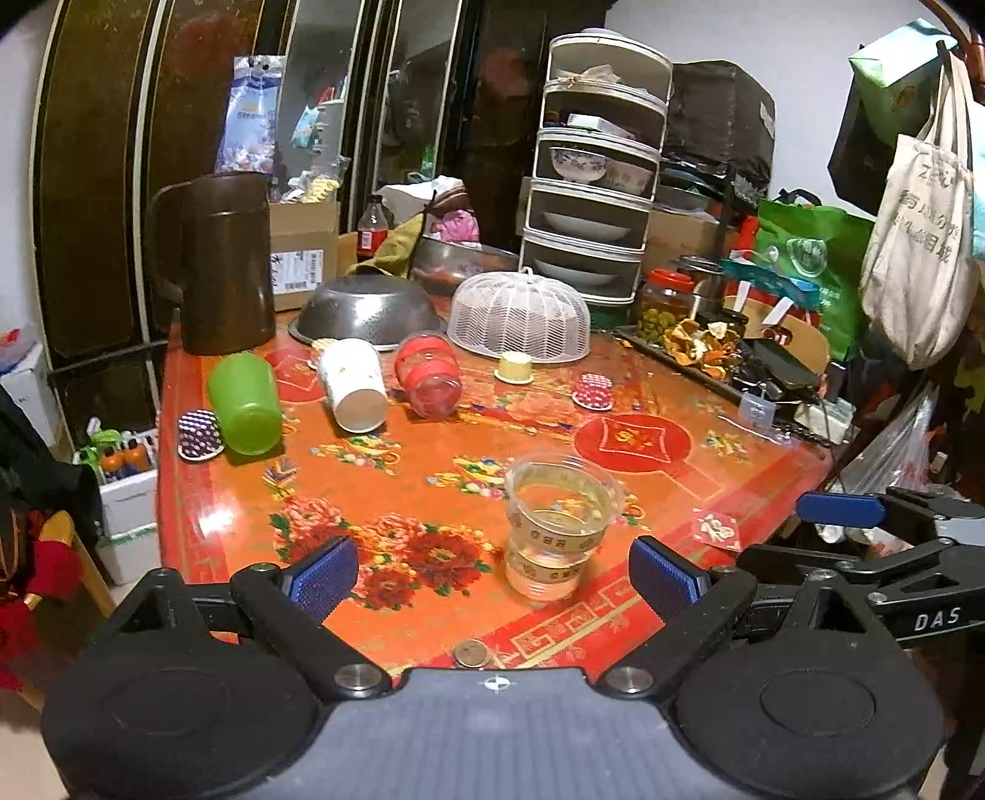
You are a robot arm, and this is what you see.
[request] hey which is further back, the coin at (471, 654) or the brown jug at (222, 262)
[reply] Probably the brown jug.
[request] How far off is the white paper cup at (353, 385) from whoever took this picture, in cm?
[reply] Close to 39.9 cm.
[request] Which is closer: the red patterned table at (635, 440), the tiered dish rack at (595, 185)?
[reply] The red patterned table.
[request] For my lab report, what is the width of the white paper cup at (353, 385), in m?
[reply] I'd say 0.056 m.
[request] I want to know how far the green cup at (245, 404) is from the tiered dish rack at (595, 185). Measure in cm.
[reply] approx 66.2 cm
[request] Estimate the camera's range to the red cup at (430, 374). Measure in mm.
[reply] Roughly 438 mm.
